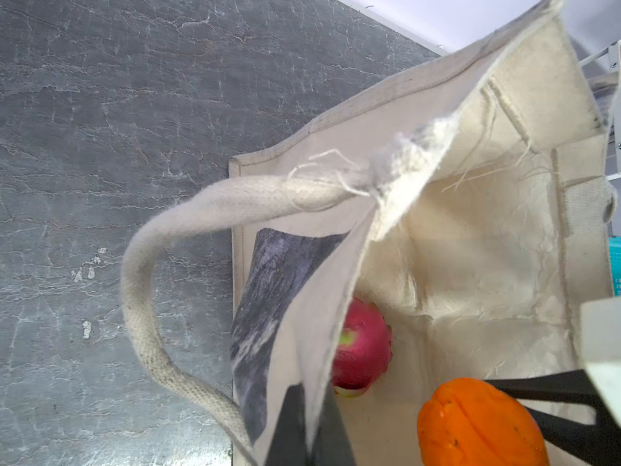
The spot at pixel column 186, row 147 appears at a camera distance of 336 millimeters.
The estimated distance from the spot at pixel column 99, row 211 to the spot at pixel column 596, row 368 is 360 millimeters.
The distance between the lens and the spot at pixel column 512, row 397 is 190 millimeters.
